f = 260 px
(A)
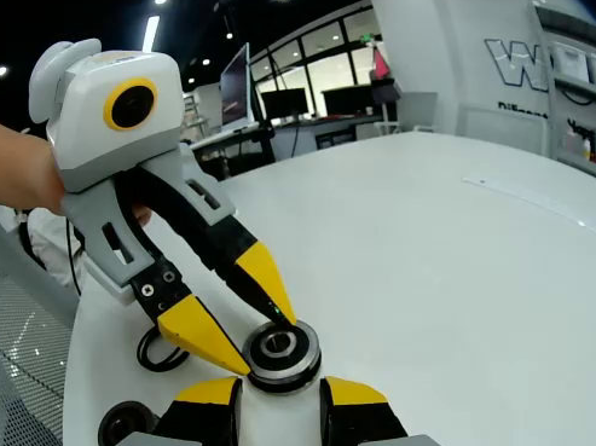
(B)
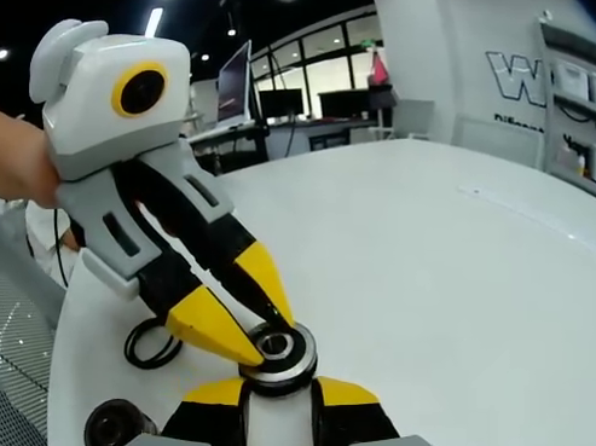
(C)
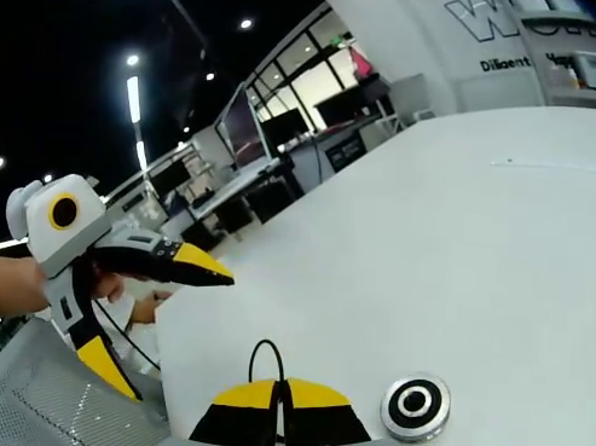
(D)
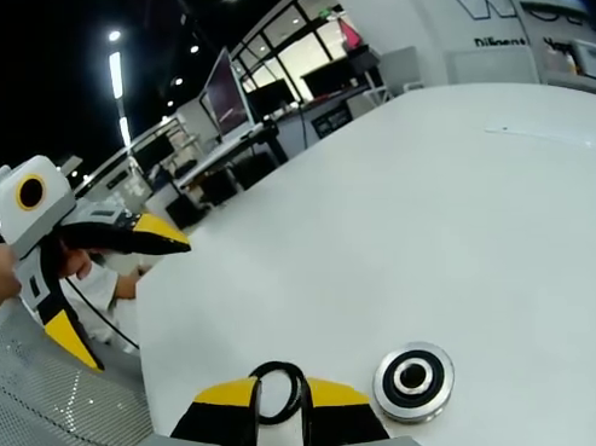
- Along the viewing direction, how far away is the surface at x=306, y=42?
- 114.3 inches.
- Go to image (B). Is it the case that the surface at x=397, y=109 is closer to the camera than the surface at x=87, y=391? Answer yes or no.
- No.
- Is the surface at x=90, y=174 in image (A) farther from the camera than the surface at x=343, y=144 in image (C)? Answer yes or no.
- No.
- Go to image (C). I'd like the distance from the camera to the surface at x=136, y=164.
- 166.0 inches.
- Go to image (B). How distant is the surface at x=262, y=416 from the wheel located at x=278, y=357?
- 1.3 inches.
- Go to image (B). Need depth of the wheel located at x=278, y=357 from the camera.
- 4.5 inches.
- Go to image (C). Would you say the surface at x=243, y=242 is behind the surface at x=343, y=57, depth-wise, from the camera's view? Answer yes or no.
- No.
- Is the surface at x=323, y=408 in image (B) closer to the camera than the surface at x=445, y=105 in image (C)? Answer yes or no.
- Yes.
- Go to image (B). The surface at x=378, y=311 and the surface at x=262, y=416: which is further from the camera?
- The surface at x=378, y=311.
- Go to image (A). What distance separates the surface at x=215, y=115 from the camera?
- 164.0 inches.
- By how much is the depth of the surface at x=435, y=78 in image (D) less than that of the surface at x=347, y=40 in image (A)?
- 42.3 inches.
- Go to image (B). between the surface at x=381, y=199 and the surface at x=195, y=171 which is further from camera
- The surface at x=381, y=199.
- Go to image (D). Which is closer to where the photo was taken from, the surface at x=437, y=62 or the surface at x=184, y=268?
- The surface at x=184, y=268.
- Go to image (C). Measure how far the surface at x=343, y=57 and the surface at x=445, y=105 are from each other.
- 63.6 inches.
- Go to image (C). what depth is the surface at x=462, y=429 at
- 3.4 inches.
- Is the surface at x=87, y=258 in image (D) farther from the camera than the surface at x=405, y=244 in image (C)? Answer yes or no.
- No.
